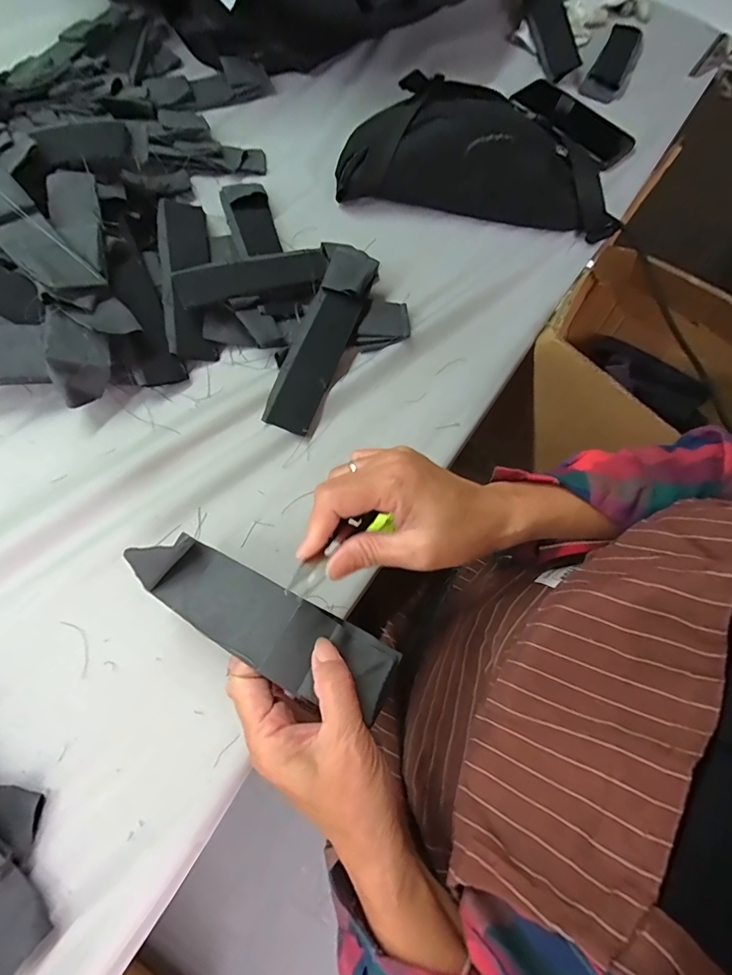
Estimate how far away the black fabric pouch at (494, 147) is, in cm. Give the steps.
Opposite edges: (334, 176), (618, 222)
Real size ≈ 32.4 cm
Size in pixels = √((618 − 334)² + (222 − 176)²) = 288 px
Focal length ≈ 450 px
Depth = focal length × real size / size in pixels = 450 × 32.4 / 288 = 50.6 cm
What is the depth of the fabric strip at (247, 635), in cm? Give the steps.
Opposite edges: (124, 552), (384, 694)
Real size ≈ 18.1 cm
Size in pixels = √((384 − 124)² + (694 − 552)²) = 296 px
Depth = focal length × real size / size in pixels = 450 × 18.1 / 296 = 27.5 cm
